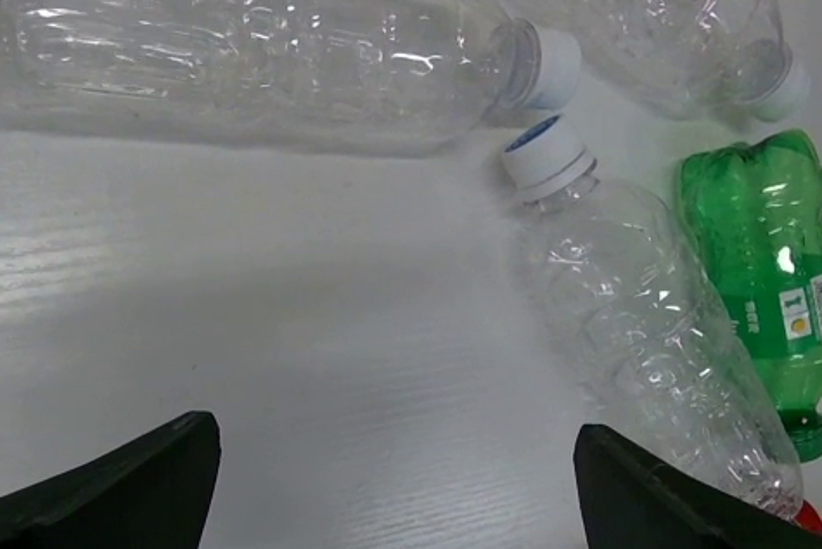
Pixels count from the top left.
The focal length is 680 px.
Query: Which has the larger distance to the camera, the green bottle or the white cap at pixel (x=549, y=155)? Use a full sentence.
Result: In terms of distance to the camera, between the green bottle and the white cap at pixel (x=549, y=155) the larger belongs to the green bottle.
Query: If you measured straight from the white cap at pixel (x=549, y=155) to the green bottle at pixel (x=750, y=201) with a ruler, what would you get? Use a full sentence.
Result: Measured point to point, the white cap at pixel (x=549, y=155) and the green bottle at pixel (x=750, y=201) are 4.5 inches apart.
Query: The white cap at pixel (x=549, y=155): how wide? Use a full sentence.
Result: The width of the white cap at pixel (x=549, y=155) is 1.2 inches.
